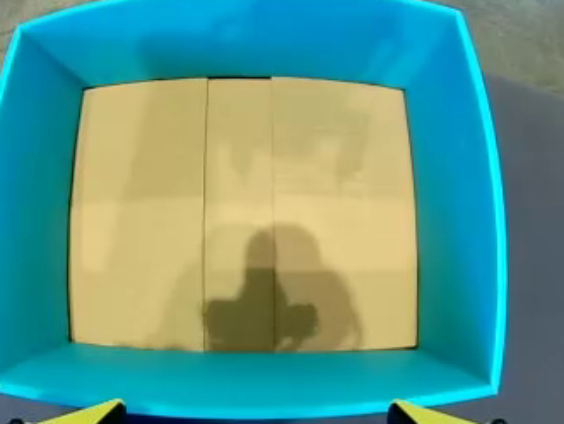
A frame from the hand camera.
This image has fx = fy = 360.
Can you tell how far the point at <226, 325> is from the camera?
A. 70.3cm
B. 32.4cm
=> B.
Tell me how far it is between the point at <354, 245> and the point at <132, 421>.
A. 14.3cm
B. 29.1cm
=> B.
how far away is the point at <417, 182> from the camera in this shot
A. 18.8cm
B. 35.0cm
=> B.
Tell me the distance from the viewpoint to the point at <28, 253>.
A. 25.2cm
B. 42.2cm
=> A.
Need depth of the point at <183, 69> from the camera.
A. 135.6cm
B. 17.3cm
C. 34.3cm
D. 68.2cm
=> C.
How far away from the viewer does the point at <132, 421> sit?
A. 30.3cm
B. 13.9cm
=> A.
